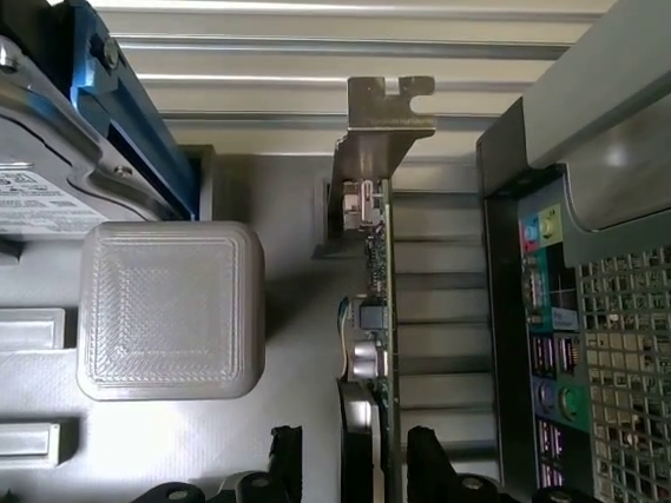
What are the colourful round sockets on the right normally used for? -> They are normally used for plugging in cables for devices such as speakers, a keyboard or a mouse.
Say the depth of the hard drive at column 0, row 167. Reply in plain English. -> I'd estimate 10.9 cm.
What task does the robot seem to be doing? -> It seems to be handling an expansion card around an open desktop computer.
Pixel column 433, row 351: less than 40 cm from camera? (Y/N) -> Y
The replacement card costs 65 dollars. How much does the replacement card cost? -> 65 dollars
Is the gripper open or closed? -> The gripper is open, with its two black fingers apart on either side of the card.
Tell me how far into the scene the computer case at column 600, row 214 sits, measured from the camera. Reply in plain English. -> I'd say 16.1 cm.
